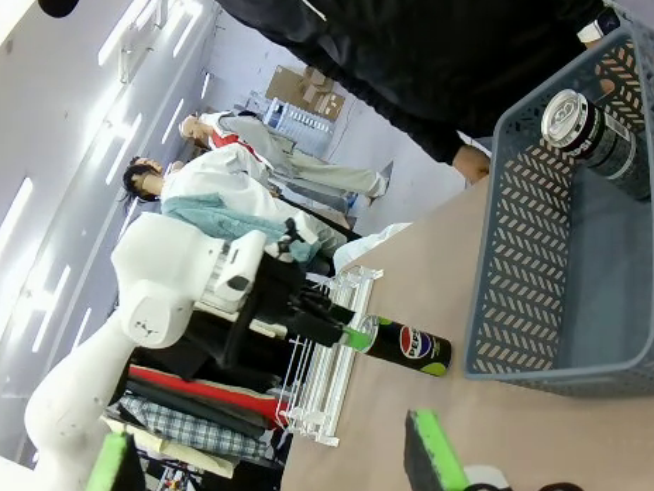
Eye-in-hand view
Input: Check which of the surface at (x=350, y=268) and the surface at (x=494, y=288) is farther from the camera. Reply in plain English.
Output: My answer is the surface at (x=350, y=268).
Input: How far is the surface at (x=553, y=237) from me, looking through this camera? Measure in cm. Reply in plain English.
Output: About 54.1 centimeters from the camera.
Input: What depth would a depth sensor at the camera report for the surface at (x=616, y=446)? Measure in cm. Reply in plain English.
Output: It's about 38.5 centimeters away.
